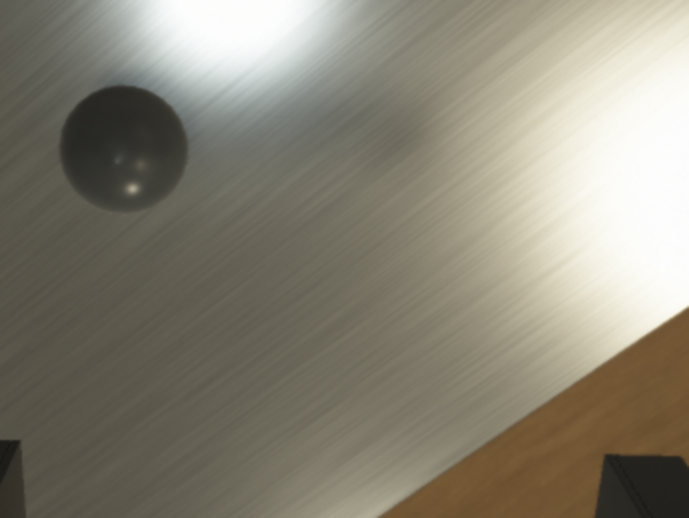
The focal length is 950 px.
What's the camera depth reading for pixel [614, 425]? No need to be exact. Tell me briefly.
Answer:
The z-distance from the camera to pixel [614, 425] is 137 cm.
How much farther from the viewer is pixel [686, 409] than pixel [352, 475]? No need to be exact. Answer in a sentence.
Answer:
Seen from the camera, pixel [686, 409] lies further off than pixel [352, 475] by about 102 cm.
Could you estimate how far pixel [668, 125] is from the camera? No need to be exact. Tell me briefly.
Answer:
The depth of pixel [668, 125] is 32 cm.
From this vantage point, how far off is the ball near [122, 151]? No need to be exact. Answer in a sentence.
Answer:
As far as I can tell, the ball near [122, 151] is 27 cm from the camera.
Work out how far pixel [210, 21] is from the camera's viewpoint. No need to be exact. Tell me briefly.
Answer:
Pixel [210, 21] is at a depth of 30 cm.
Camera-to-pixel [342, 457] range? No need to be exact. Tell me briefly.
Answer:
The depth of pixel [342, 457] is 35 cm.
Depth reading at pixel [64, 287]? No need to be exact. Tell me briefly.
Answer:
The distance from the camera to pixel [64, 287] is 32 cm.
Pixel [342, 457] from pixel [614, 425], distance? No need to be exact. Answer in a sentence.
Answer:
Taking depth into account, pixel [342, 457] and pixel [614, 425] are 110 cm apart.
